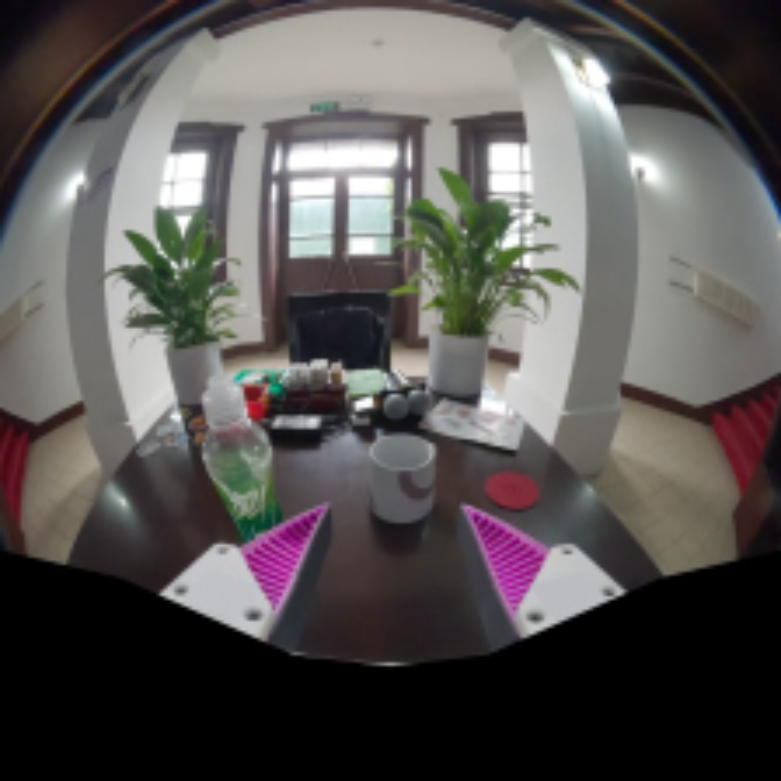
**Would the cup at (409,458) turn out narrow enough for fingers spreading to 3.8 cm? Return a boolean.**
false

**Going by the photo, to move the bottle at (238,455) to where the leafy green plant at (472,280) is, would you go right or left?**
right

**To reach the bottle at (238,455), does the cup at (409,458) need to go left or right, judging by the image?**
left

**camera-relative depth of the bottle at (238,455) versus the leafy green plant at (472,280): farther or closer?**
closer

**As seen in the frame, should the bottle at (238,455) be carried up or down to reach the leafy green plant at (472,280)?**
up

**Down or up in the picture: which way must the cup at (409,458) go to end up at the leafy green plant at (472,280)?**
up

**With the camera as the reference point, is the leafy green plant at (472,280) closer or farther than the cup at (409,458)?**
farther

